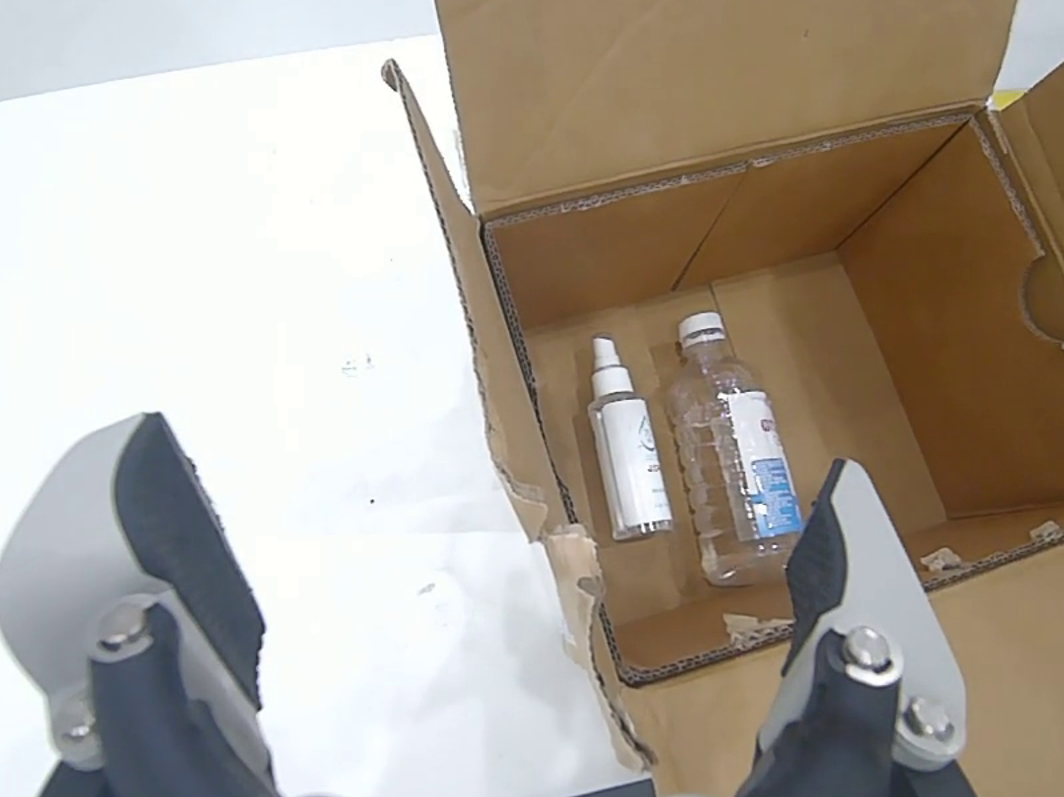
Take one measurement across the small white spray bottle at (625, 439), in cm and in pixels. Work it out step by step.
Actual size ~ 13.7 cm
Opposite edges: (605, 337), (645, 534)
Size in pixels = sqrt((645 - 605)**2 + (534 - 337)**2) = 201 px
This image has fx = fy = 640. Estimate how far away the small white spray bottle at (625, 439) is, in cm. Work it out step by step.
Depth = focal length * actual size / size in pixels = 640 * 13.7 / 201 = 43.6 cm
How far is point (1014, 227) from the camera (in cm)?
34.5
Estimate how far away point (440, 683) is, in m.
0.420
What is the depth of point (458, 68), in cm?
27.5
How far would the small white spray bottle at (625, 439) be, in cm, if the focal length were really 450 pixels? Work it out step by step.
Depth = focal length * actual size / size in pixels = 450 * 13.7 / 201 = 30.7 cm
